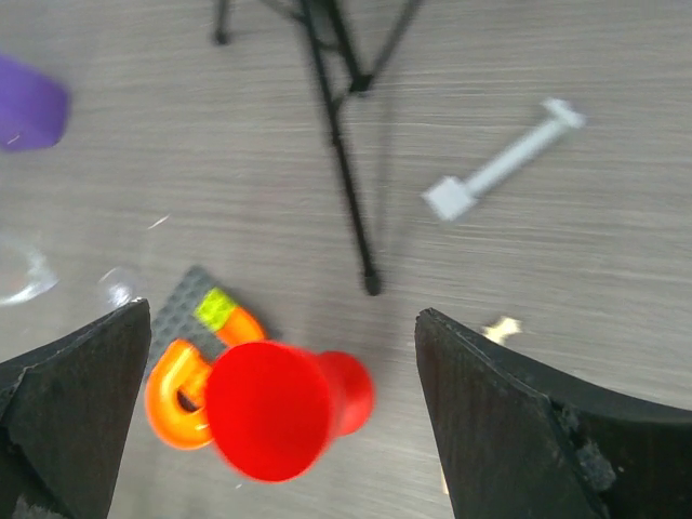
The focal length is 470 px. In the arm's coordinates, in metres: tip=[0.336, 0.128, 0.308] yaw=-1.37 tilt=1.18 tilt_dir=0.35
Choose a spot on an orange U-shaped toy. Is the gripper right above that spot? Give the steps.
Orange U-shaped toy: at (182, 370)
Where the gripper would land: (398, 362)
Offset right in the image ≈ -0.205 m
Offset up in the image ≈ -0.005 m
Image right, in the arm's axes = (cos(yaw), sin(yaw)) = (cos(-1.37), sin(-1.37)) = (0.199, -0.980)
Image up, in the arm's axes = (-sin(yaw), cos(yaw)) = (0.980, 0.199)
Move = offset right × image right + offset up × image up = -0.205 × (0.199, -0.980) + (-0.005) × (0.980, 0.199) = (-0.046, 0.200) m
Target = tip + move = (0.336, 0.128) + (-0.046, 0.200) = (0.290, 0.328) m
Length of the move = √((-0.046)² + 0.200²) = 0.205 m
Lined up (within 0.02 m)? 0.205 ≥ 0.02, so no
